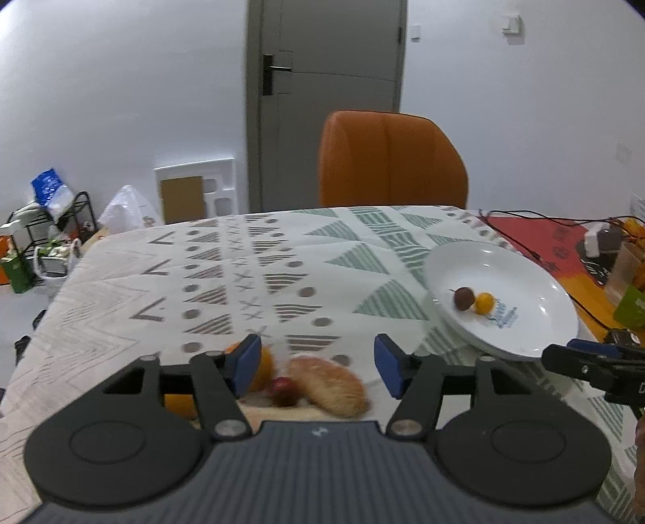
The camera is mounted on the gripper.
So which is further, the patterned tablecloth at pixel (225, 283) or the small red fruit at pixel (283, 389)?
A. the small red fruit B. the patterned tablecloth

B

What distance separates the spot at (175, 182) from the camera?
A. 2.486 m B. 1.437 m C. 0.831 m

B

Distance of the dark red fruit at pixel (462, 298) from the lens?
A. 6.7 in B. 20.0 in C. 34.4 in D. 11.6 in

D

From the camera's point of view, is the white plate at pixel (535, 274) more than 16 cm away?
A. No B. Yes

B

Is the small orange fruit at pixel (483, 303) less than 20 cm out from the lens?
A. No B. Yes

A

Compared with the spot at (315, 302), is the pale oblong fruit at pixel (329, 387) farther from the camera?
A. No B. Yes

A

